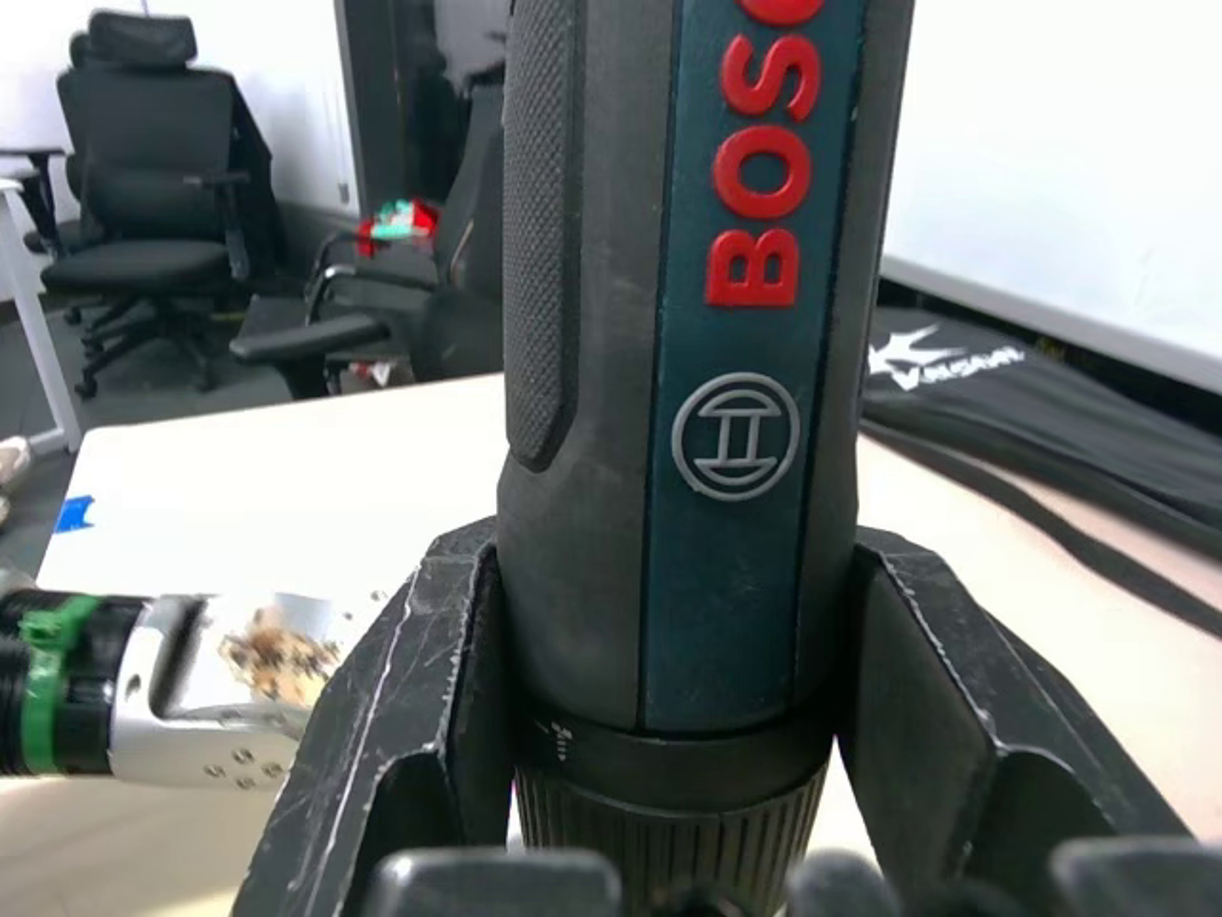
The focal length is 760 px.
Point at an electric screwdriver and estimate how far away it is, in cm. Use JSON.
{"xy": [697, 144], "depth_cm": 5.9}
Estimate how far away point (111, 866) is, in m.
0.27
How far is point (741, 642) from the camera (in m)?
0.07
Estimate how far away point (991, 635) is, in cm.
6.6
